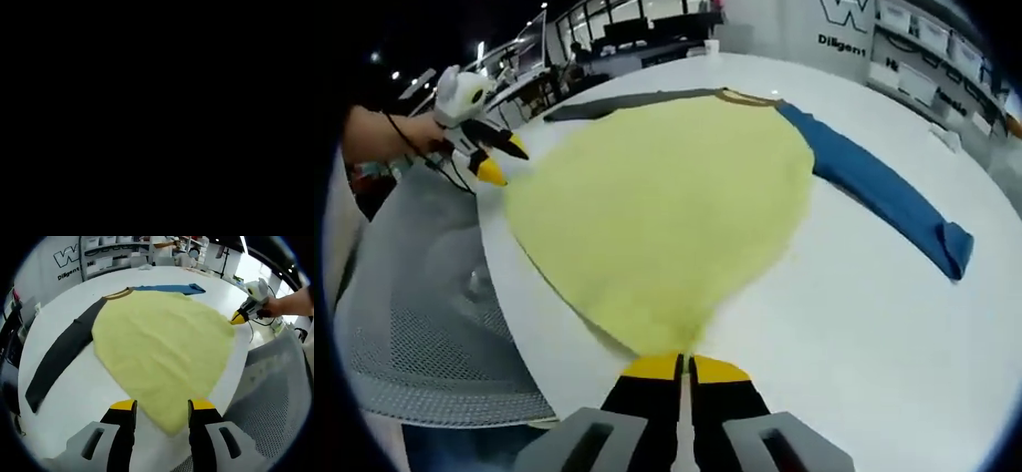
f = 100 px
whats closer to the camera pixel x=101, y=385 or pixel x=163, y=327
Pixel x=101, y=385.
From the camera, how far is pixel x=237, y=371 (inches)?
7.0 inches.
Is it the case that pixel x=201, y=357 lies farther from the camera than pixel x=176, y=380? Yes or no?
Yes.
What distance is pixel x=206, y=382 from the camera at (inches)?
6.4 inches.
What's the distance to pixel x=85, y=302 from the camera position (inches)?
12.3 inches.
Say how far pixel x=206, y=382 is from pixel x=201, y=357. Give it in inches.
2.0 inches.
Measure the straight-line distance from pixel x=163, y=327 to pixel x=237, y=371. Give it in inches.
7.8 inches.
